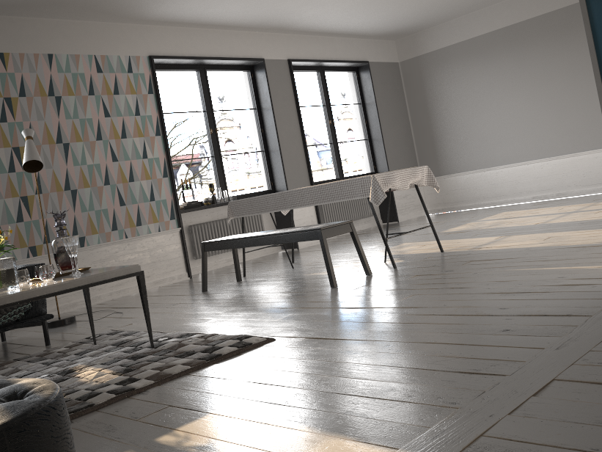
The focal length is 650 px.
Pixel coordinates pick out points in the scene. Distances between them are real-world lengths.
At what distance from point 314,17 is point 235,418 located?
276 inches

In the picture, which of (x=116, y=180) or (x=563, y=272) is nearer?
(x=563, y=272)

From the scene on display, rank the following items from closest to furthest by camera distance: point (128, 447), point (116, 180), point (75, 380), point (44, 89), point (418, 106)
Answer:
point (128, 447) < point (75, 380) < point (44, 89) < point (116, 180) < point (418, 106)

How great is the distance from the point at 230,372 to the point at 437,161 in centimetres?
833

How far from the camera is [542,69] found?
9.27m

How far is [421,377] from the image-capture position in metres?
2.45

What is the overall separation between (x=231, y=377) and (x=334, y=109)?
5534 cm

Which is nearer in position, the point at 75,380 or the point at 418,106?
the point at 75,380

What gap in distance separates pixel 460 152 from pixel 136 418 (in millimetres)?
8679

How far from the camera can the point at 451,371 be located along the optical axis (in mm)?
2457

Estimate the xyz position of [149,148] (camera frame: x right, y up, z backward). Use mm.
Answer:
(-1717, 878, -7284)

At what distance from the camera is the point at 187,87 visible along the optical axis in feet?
151

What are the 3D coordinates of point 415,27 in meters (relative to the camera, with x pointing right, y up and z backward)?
(1.82, 3.15, -10.16)

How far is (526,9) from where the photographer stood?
9.27 meters

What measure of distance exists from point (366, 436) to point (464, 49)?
9.05 metres

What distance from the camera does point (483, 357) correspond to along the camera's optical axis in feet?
8.38

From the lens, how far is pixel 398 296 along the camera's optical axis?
13.5ft

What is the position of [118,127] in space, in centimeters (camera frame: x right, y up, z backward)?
(-201, 108, -702)

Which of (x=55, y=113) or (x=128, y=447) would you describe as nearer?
(x=128, y=447)

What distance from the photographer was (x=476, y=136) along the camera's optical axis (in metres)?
10.2

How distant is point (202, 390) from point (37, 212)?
4.22 meters

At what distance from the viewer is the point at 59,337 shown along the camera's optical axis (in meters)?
4.94

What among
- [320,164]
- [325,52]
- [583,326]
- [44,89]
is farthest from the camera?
[320,164]
